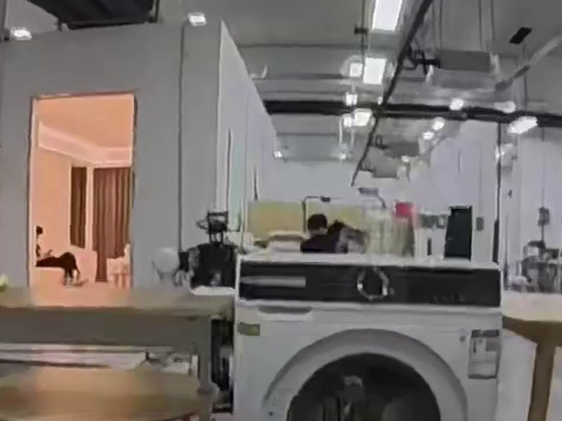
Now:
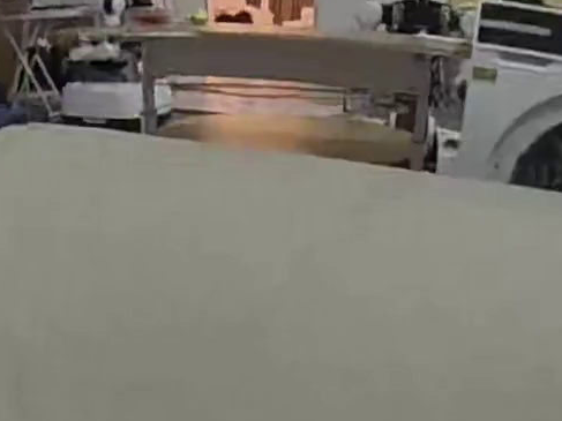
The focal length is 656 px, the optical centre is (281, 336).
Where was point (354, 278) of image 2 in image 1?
out of view
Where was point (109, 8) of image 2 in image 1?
out of view
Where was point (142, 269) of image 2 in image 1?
out of view
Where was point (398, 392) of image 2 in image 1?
out of view
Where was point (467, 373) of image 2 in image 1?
out of view
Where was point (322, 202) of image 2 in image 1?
out of view
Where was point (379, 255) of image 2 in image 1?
out of view
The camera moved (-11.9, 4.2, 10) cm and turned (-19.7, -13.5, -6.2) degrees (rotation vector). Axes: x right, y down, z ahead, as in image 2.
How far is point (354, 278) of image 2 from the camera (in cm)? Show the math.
Match in image 1: out of view, so can't triangulate
Estimated depth ≈ 53.2 cm
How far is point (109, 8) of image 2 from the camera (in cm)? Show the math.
Match in image 1: out of view, so can't triangulate
Estimated depth ≈ 337.9 cm
